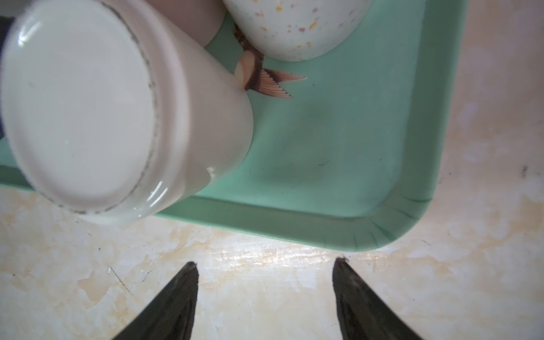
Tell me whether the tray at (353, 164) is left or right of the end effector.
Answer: right
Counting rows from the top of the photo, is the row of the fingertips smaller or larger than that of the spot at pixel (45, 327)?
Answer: smaller
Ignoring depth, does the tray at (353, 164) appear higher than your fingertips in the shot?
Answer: yes
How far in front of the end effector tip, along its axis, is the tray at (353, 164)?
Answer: roughly 0.052m
